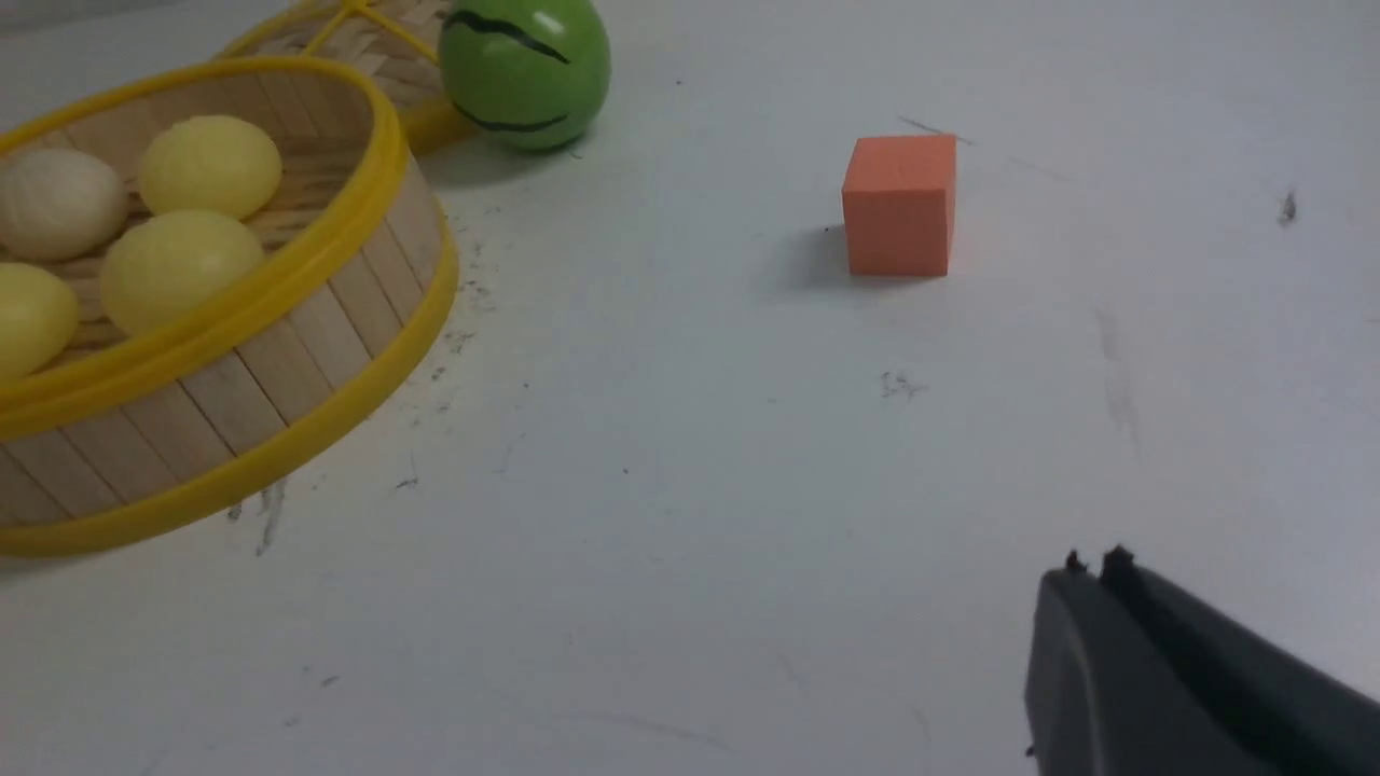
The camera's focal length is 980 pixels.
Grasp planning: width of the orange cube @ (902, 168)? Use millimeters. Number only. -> 36
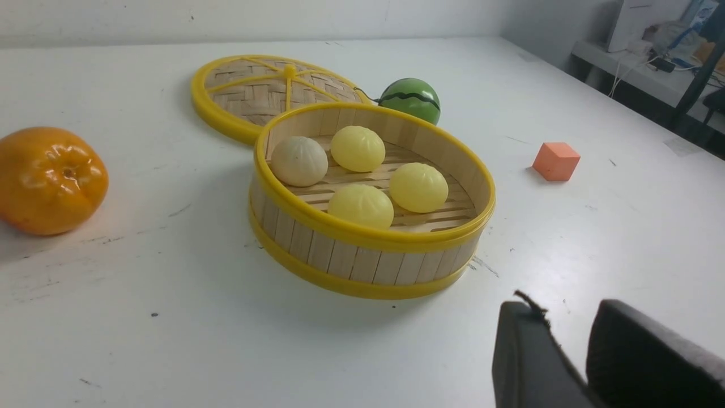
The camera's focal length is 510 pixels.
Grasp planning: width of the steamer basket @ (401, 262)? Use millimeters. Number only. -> 188
